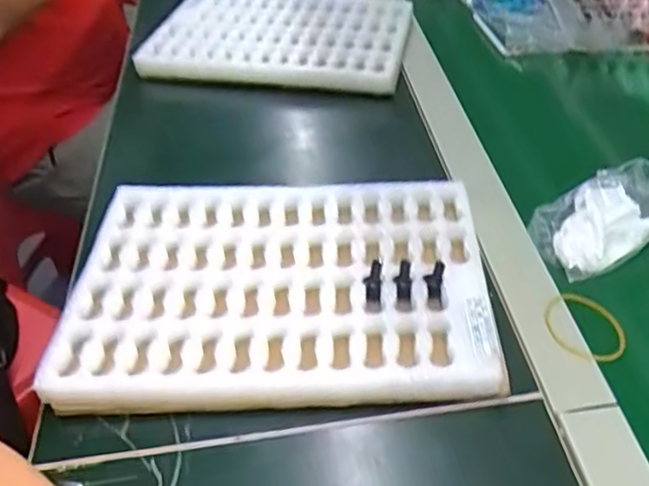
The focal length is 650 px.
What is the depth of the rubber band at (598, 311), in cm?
43.6
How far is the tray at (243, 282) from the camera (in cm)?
44.8
